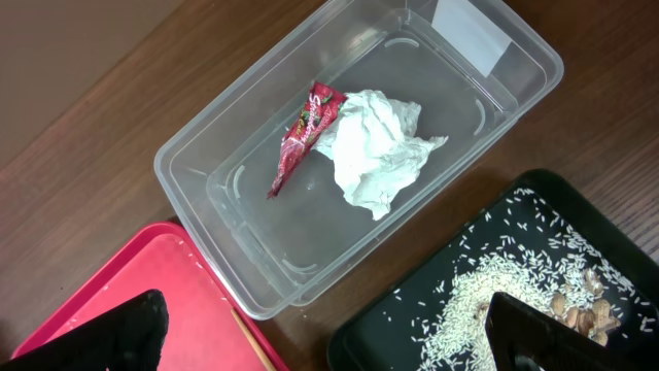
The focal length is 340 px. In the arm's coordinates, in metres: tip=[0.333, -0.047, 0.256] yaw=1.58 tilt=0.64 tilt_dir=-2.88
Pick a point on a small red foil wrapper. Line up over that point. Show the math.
Small red foil wrapper: at (319, 113)
Going straight down, the gripper lands at: (373, 264)
Gap right in the image ≈ -0.052 m
Gap up in the image ≈ 0.156 m
Image right, in the arm's axes = (cos(yaw), sin(yaw)) = (cos(1.58), sin(1.58)) = (-0.009, 1.000)
Image up, in the arm's axes = (-sin(yaw), cos(yaw)) = (-1.000, -0.009)
Move = gap right × image right + gap up × image up = -0.052 × (-0.009, 1.000) + 0.156 × (-1.000, -0.009) = (-0.156, -0.053) m
New position = tip + move = (0.333, -0.047) + (-0.156, -0.053) = (0.177, -0.100) m
Distance to move = √((-0.156)² + (-0.053)²) = 0.165 m
Lined up already (within 0.02 m)? 0.165 ≥ 0.02, so no
